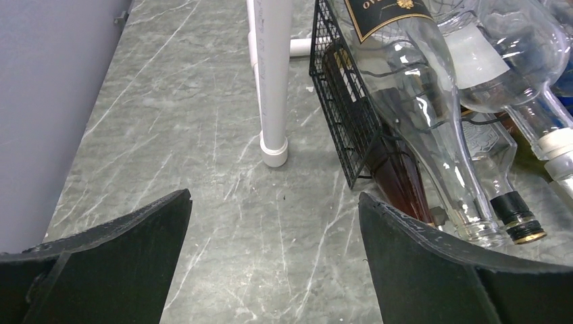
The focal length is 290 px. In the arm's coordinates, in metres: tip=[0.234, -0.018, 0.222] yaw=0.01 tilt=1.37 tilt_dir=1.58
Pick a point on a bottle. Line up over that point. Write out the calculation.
Bottle: pixel (399, 53)
Spot straight below the gripper: (275, 264)
Gap right in the image: about 0.102 m
Gap up in the image: about 0.146 m
Image right, in the arm's axes = (cos(yaw), sin(yaw)) = (cos(0.01), sin(0.01)) = (1.000, 0.010)
Image up, in the arm's axes = (-sin(yaw), cos(yaw)) = (-0.010, 1.000)
Move = gap right * image right + gap up * image up = 0.102 * (1.000, 0.010) + 0.146 * (-0.010, 1.000) = (0.101, 0.147) m
Goal = tip + move = (0.234, -0.018) + (0.101, 0.147) = (0.335, 0.129) m
Length of the move = sqrt(0.101^2 + 0.147^2) = 0.178 m
Lined up to begin with (within 0.02 m)? 0.178 >= 0.02, so no
